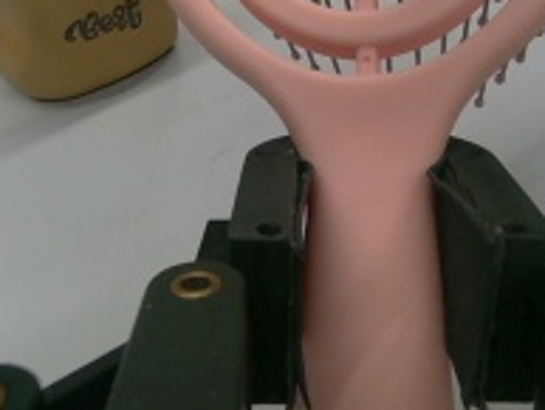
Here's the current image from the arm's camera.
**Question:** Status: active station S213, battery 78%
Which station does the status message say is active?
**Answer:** Station S213

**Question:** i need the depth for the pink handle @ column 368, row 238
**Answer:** About 0.081 metres.

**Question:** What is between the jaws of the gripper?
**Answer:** The gripper has the handle of a pink hairbrush between its jaws.

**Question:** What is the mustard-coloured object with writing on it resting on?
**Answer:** It is resting on a pale grey-white surface.

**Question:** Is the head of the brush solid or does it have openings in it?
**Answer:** The brush head has openings in it.

